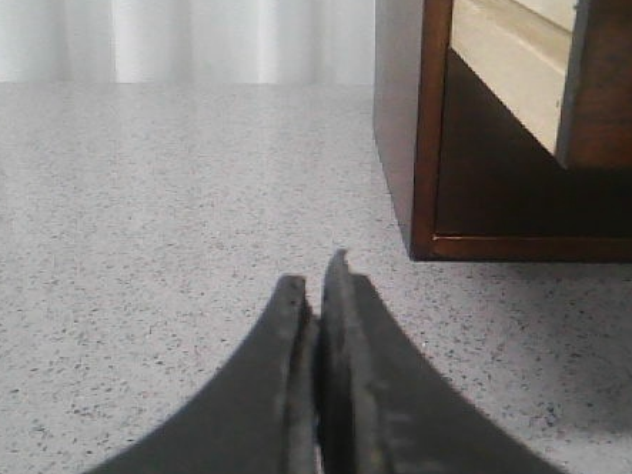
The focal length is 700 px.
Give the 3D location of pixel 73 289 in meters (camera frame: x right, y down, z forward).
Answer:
(-0.118, 0.025, 0.349)

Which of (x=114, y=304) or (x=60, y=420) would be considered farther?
(x=114, y=304)

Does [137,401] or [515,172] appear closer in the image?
[137,401]

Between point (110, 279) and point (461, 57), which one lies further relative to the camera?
point (110, 279)

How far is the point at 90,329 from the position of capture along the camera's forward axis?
0.318m

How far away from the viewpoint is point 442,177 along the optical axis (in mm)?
356

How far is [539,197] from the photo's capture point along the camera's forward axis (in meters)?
0.359

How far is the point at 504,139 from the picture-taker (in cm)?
34.6

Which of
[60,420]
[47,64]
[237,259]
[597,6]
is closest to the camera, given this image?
[597,6]

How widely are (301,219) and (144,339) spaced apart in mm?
145

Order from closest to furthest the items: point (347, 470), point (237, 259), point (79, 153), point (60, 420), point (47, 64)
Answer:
1. point (347, 470)
2. point (60, 420)
3. point (237, 259)
4. point (79, 153)
5. point (47, 64)

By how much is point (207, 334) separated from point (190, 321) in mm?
14

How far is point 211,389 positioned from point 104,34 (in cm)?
74.0

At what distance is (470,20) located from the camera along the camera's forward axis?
0.972 feet

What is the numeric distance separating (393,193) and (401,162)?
4.2 centimetres

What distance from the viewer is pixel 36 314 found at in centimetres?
32.9

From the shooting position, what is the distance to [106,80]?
0.771 meters

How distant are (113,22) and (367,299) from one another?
2.347 ft

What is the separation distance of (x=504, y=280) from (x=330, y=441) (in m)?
0.280

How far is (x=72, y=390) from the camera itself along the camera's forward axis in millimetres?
278

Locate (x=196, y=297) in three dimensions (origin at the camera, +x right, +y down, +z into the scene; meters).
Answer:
(-0.058, 0.029, 0.342)

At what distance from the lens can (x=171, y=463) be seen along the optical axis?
0.205 ft

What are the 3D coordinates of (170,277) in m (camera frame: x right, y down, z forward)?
(-0.074, 0.020, 0.360)
